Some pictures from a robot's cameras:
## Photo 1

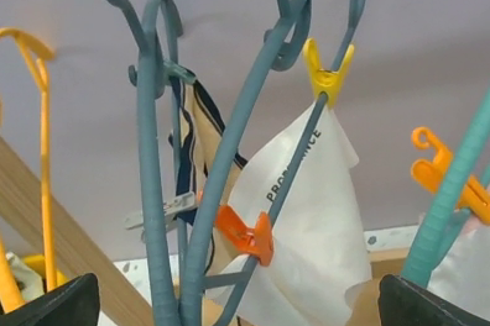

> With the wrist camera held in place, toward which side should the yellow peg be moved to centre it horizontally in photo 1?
left
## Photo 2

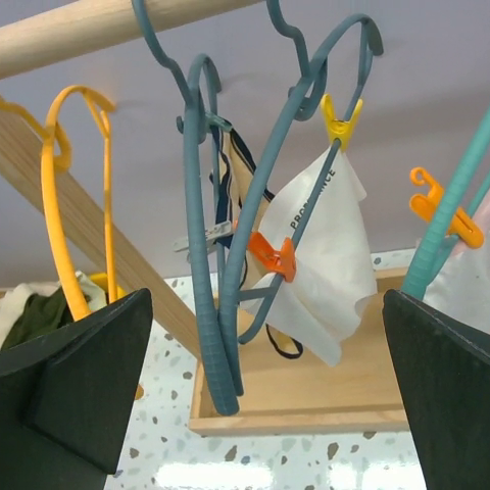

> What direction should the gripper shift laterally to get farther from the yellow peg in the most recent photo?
left
